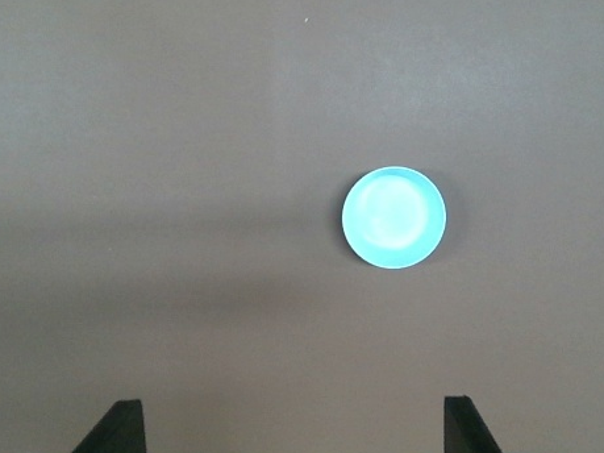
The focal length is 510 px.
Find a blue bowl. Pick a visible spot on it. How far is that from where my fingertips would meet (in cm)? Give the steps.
Where the fingertips would meet: at (294, 406), depth ~ 16.4 cm
Blue bowl: at (394, 211), depth ~ 62.5 cm
Ahead = object depth - fingertip depth = 62.5 - 16.4 = 46.1 cm
Right of the fingertips ~ 9.1 cm
Down from the fingertips ~ -7.1 cm
Total distance = sqrt(ahead**2 + right**2 + down**2) = sqrt(46.1**2 + 9.1**2 + (-7.1)**2) = 47.5 cm
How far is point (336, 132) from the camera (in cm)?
62.4
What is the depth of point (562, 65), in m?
0.602
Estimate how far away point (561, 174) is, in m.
0.623
